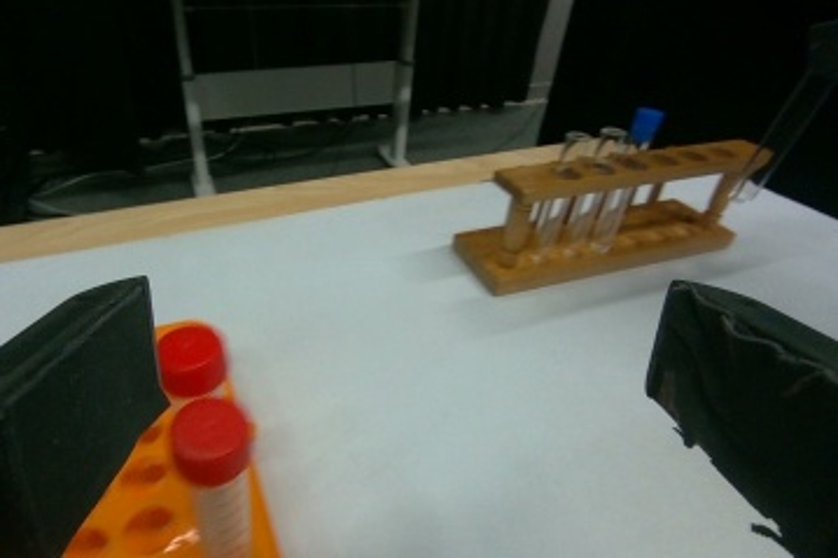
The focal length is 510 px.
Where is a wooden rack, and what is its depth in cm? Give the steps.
Pixel: (666, 232)
Edges: (453, 242), (734, 185)
Span in pixels = √((734 - 453)² + (242 - 185)²) = 287 px
Actual span ≈ 24.1 cm
Depth = focal length × actual span / span in pixels = 510 × 24.1 / 287 = 42.8 cm
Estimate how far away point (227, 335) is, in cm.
32.9
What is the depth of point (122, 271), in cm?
37.9
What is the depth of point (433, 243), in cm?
42.5
